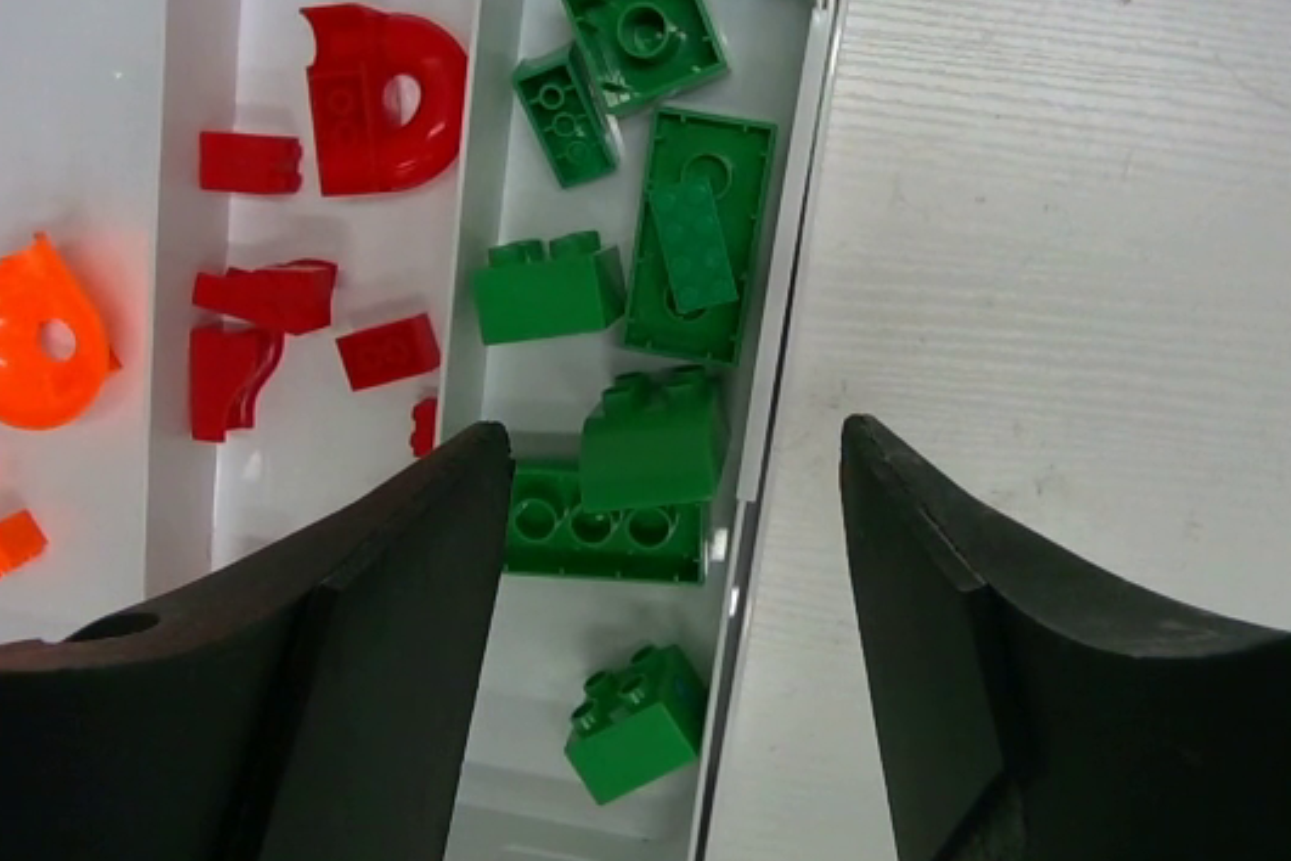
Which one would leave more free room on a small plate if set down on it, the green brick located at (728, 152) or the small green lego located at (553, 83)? the small green lego
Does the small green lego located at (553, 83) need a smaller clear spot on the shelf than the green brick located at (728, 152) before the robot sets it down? yes
